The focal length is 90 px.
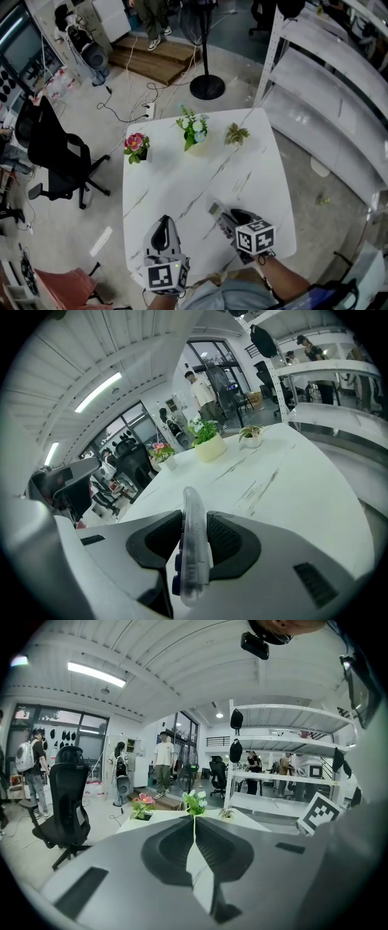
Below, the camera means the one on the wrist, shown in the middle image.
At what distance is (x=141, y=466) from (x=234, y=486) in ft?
3.712

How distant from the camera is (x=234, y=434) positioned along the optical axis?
1906mm

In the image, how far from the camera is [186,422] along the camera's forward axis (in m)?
2.915

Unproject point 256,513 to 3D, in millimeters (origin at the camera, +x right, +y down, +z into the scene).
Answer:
(109, 85, 134)

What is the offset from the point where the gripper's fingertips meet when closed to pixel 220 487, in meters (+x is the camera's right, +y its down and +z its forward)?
(0.071, 0.004, 0.121)

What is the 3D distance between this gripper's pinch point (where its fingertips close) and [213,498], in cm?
12.0

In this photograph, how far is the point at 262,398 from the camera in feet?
12.103

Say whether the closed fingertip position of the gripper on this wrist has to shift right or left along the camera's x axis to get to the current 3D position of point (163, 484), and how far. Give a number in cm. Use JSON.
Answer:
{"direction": "left", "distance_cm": 13.2}

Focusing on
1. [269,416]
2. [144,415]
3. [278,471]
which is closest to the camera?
[278,471]

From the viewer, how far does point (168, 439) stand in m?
2.981

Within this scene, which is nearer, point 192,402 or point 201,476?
point 201,476

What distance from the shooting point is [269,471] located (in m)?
0.182

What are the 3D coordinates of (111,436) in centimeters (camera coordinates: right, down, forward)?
(-311.9, -110.6, 263.2)

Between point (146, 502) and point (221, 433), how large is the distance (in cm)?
244.5

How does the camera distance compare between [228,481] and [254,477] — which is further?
[228,481]

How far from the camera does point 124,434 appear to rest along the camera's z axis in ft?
9.226

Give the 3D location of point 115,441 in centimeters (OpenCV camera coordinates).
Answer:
(-299.4, -90.4, 273.6)

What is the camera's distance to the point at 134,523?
64mm

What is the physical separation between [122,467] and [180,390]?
3479mm

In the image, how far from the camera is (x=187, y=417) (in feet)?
9.301

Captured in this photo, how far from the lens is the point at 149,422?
9.956 feet

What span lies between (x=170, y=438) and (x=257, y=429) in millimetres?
3004

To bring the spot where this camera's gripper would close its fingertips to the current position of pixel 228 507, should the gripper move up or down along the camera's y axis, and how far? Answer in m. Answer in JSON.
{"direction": "down", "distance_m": 0.034}

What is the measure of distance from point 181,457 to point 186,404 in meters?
3.260

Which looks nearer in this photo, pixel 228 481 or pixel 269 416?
pixel 228 481

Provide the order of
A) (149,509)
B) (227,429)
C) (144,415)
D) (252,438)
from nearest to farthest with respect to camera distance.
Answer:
(252,438) < (149,509) < (227,429) < (144,415)

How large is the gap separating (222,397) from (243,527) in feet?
4.347
